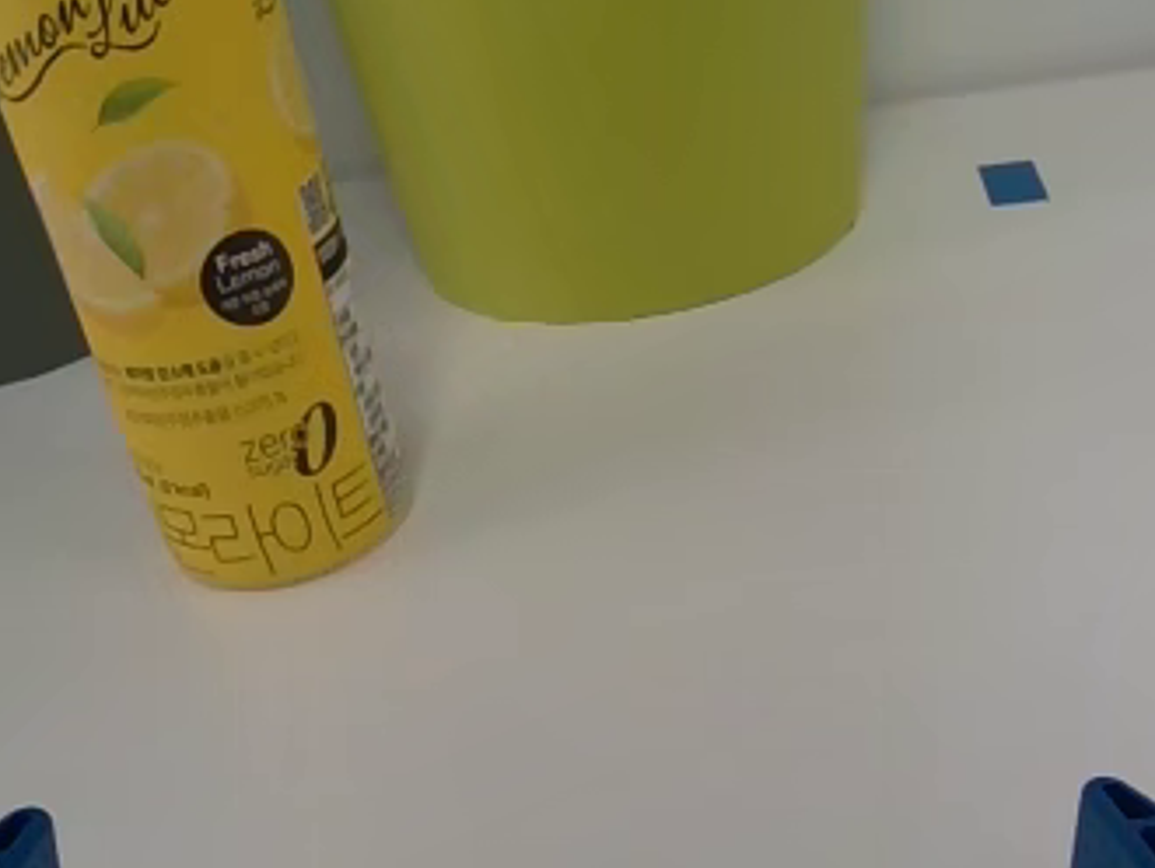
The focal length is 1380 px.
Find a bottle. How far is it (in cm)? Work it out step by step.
Location: (127, 8)
Opposite edges: (13, 137), (290, 51)
Apparent size = sqrt((290 - 13)^2 + (137 - 51)^2) = 290 px
True size: about 6.0 cm
Distance from the camera = focal length * true size / apparent size = 1380 * 6.0 / 290 = 28.6 cm
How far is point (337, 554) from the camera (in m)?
0.332
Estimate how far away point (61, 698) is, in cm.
31.0
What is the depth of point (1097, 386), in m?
0.351
